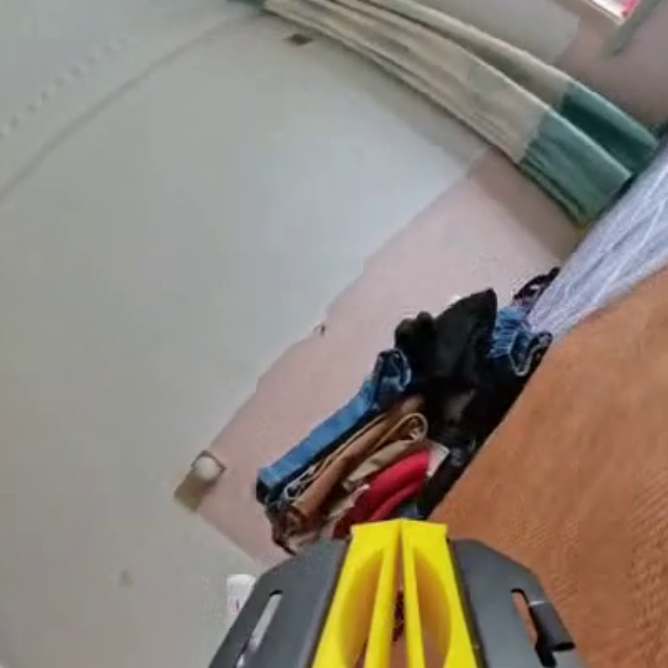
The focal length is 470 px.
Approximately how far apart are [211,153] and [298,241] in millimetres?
677

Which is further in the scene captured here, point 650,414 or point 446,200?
point 446,200

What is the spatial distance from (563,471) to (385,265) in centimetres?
177.6

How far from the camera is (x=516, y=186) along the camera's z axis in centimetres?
233.4

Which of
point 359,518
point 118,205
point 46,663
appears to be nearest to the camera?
point 359,518

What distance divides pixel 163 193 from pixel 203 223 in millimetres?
282

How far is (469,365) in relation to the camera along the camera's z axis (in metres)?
0.93

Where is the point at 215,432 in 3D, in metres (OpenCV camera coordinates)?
(-0.494, 0.378, 1.917)

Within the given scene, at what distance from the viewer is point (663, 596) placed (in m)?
0.19

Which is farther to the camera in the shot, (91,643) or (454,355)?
(91,643)

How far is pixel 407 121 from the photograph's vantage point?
242.4cm

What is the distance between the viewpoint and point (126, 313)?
2.07 m

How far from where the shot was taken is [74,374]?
78.02 inches

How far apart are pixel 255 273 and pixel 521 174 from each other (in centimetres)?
139.7

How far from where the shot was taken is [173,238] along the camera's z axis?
2188mm

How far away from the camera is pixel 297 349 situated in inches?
80.28

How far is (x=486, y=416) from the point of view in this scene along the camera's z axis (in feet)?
3.13

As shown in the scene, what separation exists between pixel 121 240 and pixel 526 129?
1899mm

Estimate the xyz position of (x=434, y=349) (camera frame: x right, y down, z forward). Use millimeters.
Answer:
(204, 26, 974)

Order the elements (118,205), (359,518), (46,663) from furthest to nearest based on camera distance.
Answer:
(118,205)
(46,663)
(359,518)

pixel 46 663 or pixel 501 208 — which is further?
pixel 501 208

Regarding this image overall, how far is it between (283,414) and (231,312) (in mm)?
500

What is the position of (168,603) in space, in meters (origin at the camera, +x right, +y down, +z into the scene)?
(-0.735, 1.028, 1.676)
